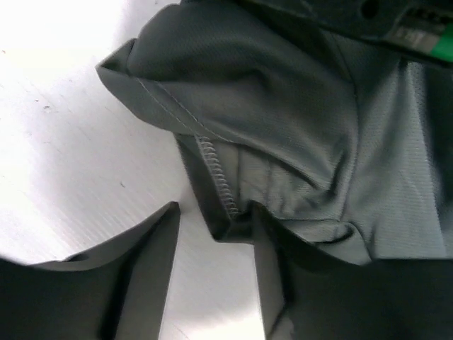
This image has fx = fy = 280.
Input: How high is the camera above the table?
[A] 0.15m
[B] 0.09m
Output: A
